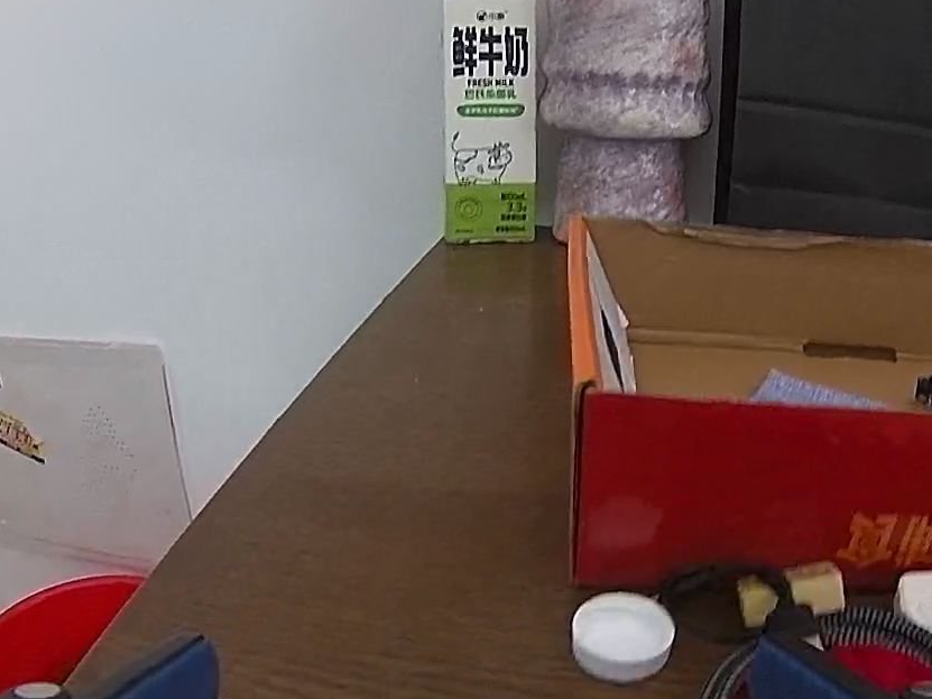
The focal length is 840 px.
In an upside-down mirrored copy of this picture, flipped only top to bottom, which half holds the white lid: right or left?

right

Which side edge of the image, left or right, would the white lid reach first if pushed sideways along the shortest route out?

right

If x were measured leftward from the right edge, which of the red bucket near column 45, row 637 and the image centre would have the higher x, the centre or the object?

the object

